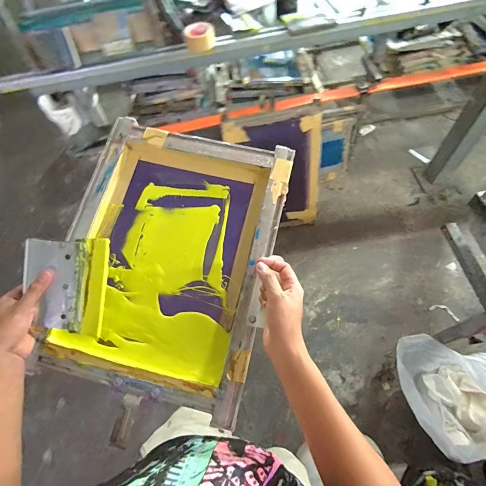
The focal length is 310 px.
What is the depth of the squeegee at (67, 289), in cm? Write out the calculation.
Edge pixels: (94, 238), (95, 338)
Actual size ≈ 16.0 cm
Apparent size = √((95 - 94)² + (338 - 238)²) = 100 px
Distance = focal length · actual size / apparent size = 310 · 16.0 / 100 = 49.6 cm
